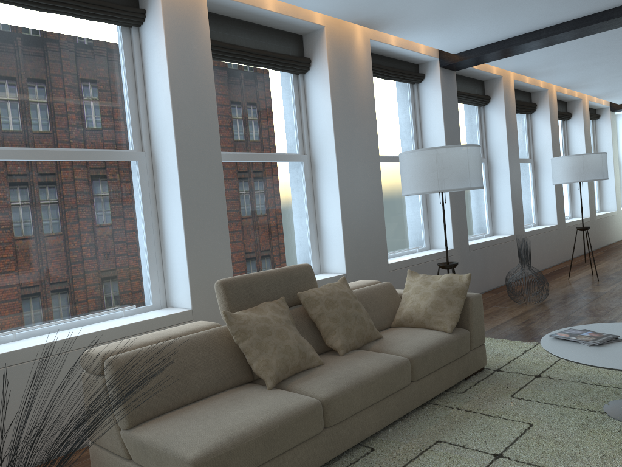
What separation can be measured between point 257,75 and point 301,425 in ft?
10.9

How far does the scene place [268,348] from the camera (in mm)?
2945

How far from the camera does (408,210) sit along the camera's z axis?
6544mm

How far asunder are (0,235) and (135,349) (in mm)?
1295

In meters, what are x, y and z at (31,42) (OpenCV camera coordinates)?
(-1.81, -1.23, 3.48)

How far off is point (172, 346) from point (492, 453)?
1706mm

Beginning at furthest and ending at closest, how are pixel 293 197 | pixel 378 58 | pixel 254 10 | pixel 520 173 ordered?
1. pixel 520 173
2. pixel 378 58
3. pixel 293 197
4. pixel 254 10

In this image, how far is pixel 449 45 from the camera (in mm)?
6031

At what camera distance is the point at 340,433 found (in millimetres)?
2754

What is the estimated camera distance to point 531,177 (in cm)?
939

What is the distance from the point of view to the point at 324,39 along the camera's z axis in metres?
5.04

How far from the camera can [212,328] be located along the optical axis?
3.11 meters

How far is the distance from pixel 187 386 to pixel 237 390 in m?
0.28

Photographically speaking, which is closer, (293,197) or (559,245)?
(293,197)

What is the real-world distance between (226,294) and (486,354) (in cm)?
235

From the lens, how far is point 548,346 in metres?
3.08

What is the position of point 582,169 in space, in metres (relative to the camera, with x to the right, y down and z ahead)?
(3.60, -0.84, 7.14)

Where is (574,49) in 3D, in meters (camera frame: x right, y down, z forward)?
(3.28, -2.28, 6.69)

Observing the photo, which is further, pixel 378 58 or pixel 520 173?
pixel 520 173

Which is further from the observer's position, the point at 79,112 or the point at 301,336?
the point at 79,112

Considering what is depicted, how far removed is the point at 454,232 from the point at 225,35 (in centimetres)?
368

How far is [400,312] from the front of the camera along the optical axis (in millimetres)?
3982

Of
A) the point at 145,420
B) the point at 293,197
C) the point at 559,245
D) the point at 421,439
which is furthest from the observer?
the point at 559,245
